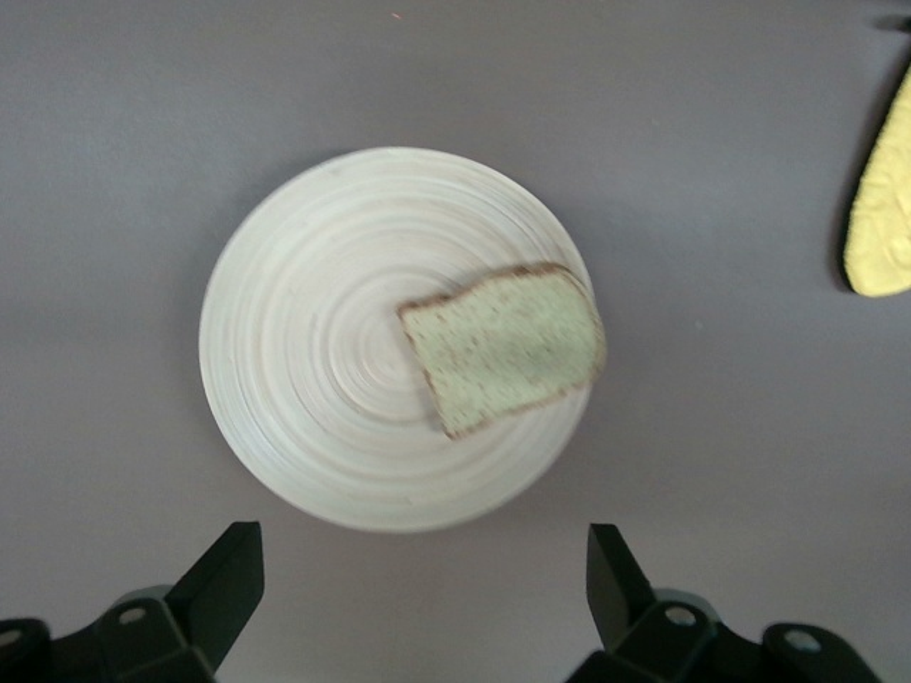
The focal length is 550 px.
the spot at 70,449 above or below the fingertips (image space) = above
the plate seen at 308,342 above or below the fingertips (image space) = above
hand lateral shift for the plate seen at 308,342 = 4.3 in left
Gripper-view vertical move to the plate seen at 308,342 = up
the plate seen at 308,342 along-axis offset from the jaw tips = 10.7 in
